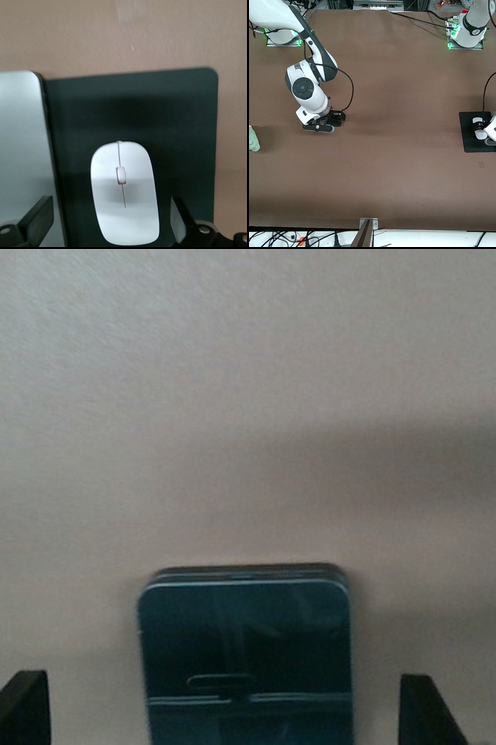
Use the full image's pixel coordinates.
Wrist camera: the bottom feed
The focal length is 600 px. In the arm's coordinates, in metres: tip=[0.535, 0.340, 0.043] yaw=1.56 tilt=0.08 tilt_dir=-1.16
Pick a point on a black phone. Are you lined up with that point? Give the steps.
Black phone: pixel (245, 685)
Where the gripper would land: (242, 637)
Offset right in the image ≈ 0.000 m
Offset up in the image ≈ -0.017 m
Image right, in the arm's axes = (cos(yaw), sin(yaw)) = (cos(1.56), sin(1.56)) = (0.011, 1.000)
Image up, in the arm's axes = (-sin(yaw), cos(yaw)) = (-1.000, 0.011)
Move = offset right · image right + offset up · image up = 0.000 · (0.011, 1.000) + (-0.017) · (-1.000, 0.011) = (0.017, 0.000) m
Target = tip + move = (0.535, 0.340) + (0.017, 0.000) = (0.552, 0.340) m
Length of the move = √(0.017² + 0.000²) = 0.017 m
Lined up (within 0.02 m)? 0.017 < 0.02, so yes
